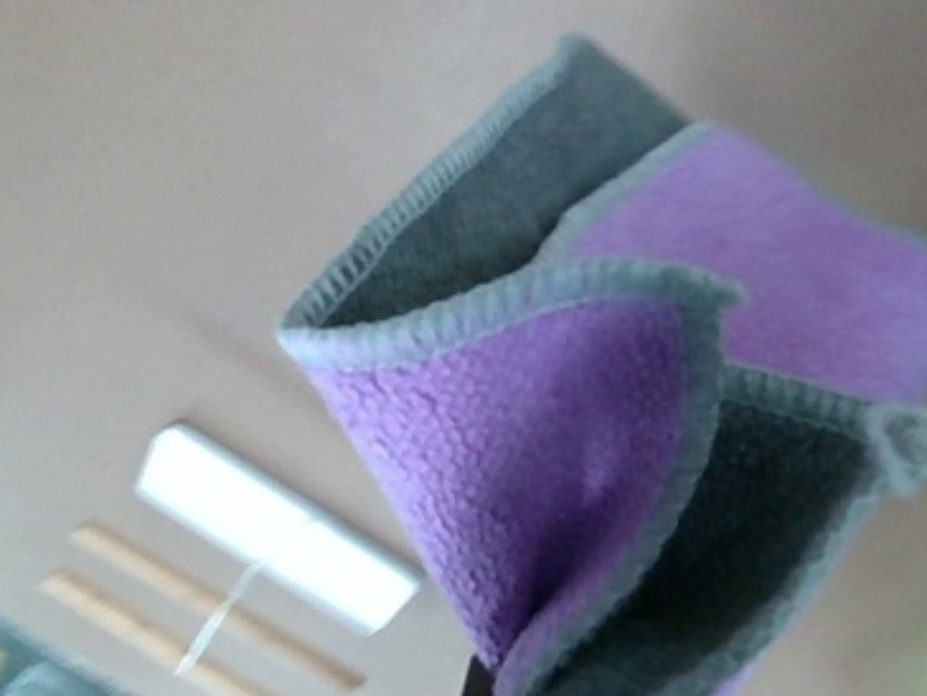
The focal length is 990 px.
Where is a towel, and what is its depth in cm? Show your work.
Pixel: (628, 372)
Edge pixels: (326, 270), (770, 641)
Apparent size = √((770 - 326)² + (641 - 270)²) = 579 px
Real size ≈ 7.7 cm
Distance = focal length × real size / apparent size = 990 × 7.7 / 579 = 13.2 cm
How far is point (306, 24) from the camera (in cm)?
52.7
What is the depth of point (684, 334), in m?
0.122
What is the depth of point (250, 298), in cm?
68.3
